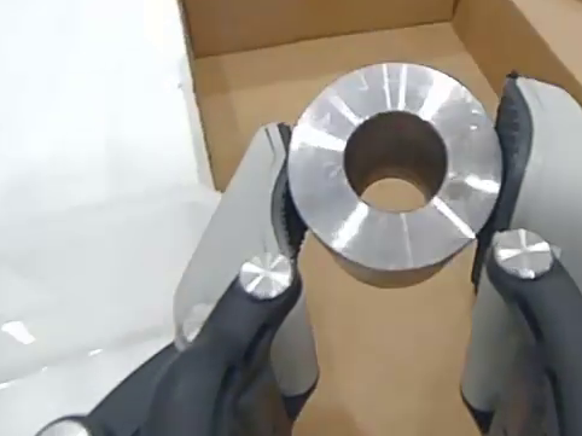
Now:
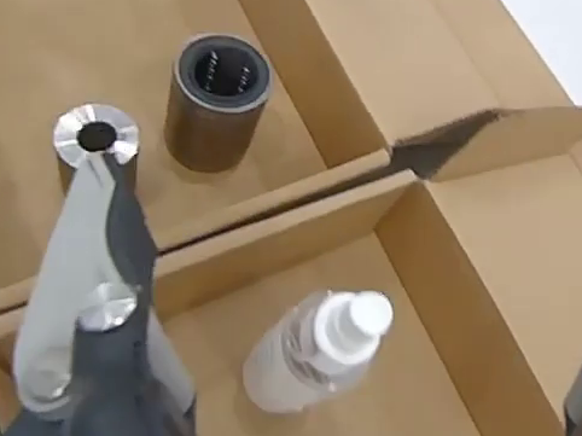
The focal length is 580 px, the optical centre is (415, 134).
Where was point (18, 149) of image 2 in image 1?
[329, 318]
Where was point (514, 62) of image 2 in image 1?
out of view
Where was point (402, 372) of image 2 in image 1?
out of view
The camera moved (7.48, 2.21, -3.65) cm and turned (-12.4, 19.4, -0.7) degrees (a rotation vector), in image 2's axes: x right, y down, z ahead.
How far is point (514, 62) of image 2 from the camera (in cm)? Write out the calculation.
Match in image 1: out of view, so can't triangulate
Depth by eye ≈ 53.3 cm
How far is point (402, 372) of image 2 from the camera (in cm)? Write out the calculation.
Match in image 1: out of view, so can't triangulate
Depth by eye ≈ 33.9 cm
